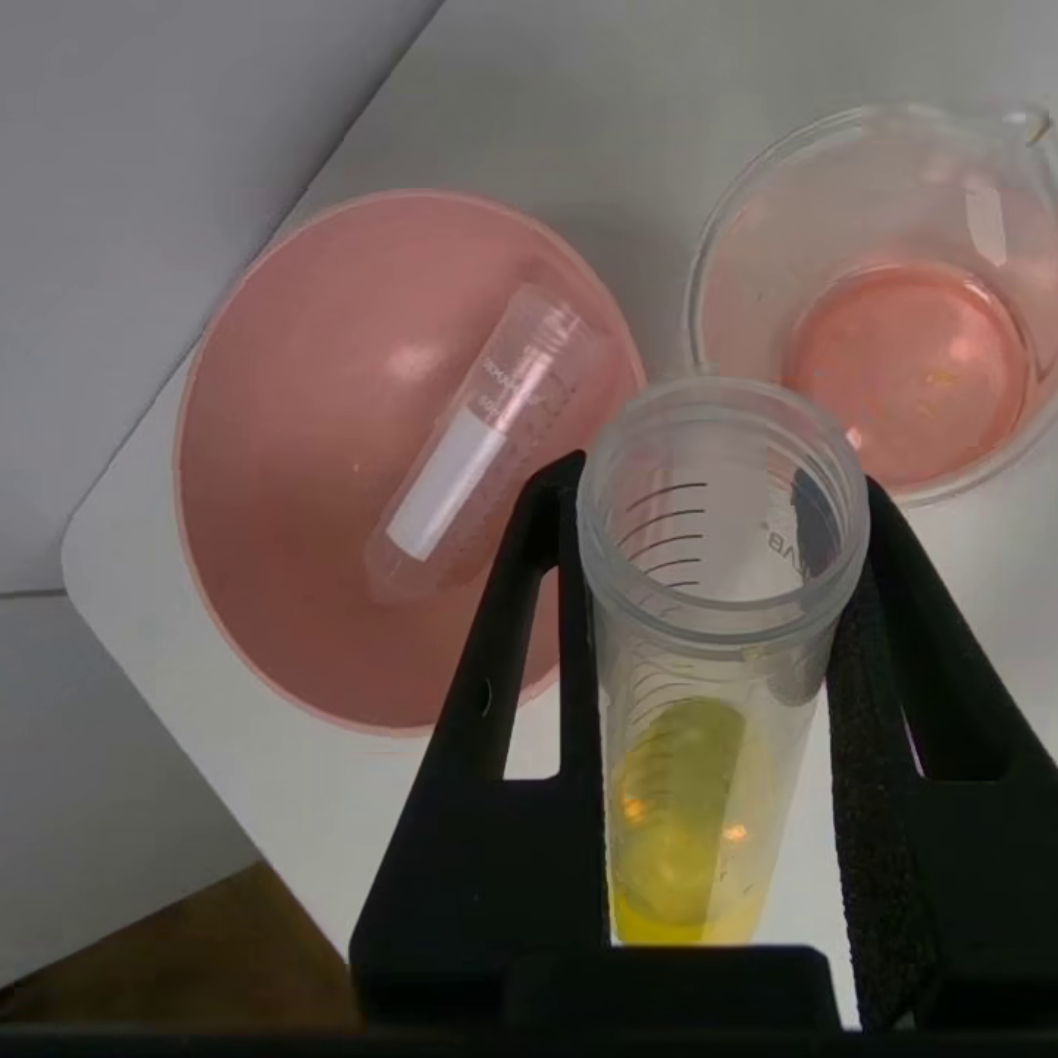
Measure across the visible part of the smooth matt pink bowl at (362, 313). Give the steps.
Actual span ≈ 14.8 cm
Edges: (241, 654), (515, 212)
Span in the image = √((515 - 241)² + (654 - 212)²) = 520 px
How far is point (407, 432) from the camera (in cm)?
32.9
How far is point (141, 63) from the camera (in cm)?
27.7
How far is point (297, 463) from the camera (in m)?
0.312
